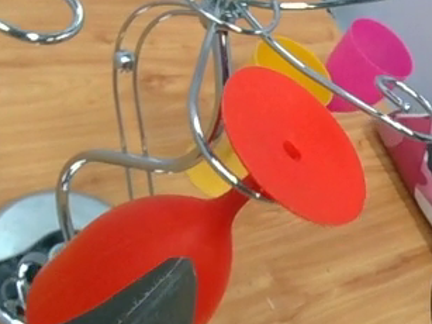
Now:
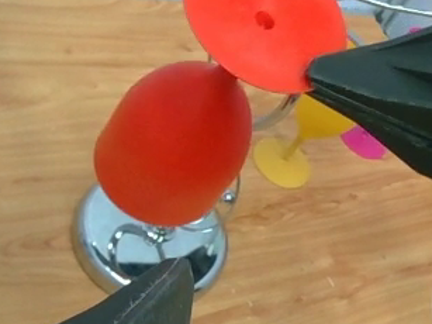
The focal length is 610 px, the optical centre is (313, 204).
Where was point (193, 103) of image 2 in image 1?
moved
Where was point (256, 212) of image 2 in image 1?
hidden
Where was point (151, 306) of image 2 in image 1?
on the gripper
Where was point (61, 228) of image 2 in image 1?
out of view
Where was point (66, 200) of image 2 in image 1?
out of view
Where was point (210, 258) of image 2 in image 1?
hidden
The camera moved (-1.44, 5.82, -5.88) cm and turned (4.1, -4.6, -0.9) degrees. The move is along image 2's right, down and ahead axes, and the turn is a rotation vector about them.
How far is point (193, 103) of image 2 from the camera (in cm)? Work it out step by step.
Same point in image 1: it moved, so can't triangulate
Estimated depth ≈ 30.0 cm
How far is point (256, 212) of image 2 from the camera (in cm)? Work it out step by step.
Same point in image 1: hidden, so can't triangulate
Estimated depth ≈ 66.5 cm
